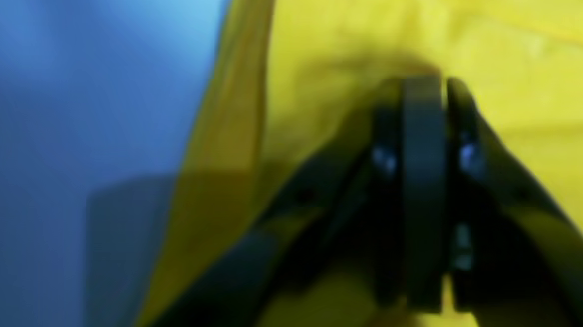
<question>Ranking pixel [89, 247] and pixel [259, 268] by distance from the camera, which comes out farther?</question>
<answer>pixel [89, 247]</answer>
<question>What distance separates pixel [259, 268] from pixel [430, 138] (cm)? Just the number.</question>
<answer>3.8</answer>
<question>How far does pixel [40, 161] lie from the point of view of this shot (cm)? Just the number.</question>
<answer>13.9</answer>
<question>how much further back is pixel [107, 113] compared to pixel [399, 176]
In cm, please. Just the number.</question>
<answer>3.9</answer>
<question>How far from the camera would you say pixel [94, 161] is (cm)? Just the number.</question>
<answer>13.5</answer>
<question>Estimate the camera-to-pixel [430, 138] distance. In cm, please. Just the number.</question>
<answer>9.3</answer>
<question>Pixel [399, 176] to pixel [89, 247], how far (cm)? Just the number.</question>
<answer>7.8</answer>
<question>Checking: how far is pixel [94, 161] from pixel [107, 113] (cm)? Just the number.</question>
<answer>1.1</answer>
